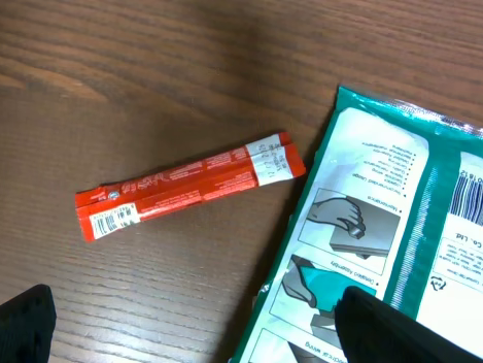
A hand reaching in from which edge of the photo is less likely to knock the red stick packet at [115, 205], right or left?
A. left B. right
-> B
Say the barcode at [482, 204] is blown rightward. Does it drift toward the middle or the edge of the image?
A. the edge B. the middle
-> A
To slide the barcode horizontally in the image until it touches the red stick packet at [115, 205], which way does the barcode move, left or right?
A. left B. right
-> A
